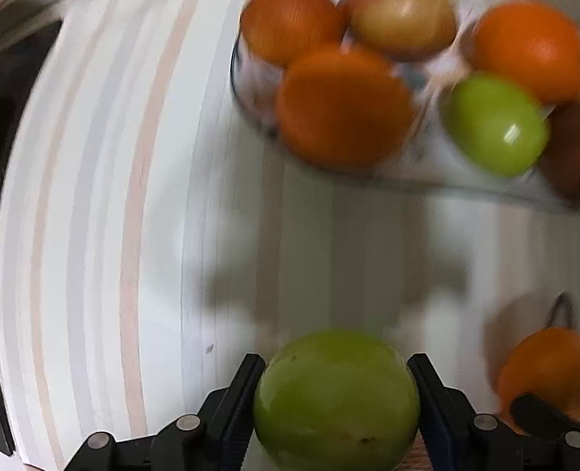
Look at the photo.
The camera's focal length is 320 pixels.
pixel x=475, y=215 z-depth: 17.1 cm.
Euclidean pixel x=411, y=470–pixel x=401, y=382: 13.2 cm.
camera depth of pixel x=401, y=382: 7.7 cm.
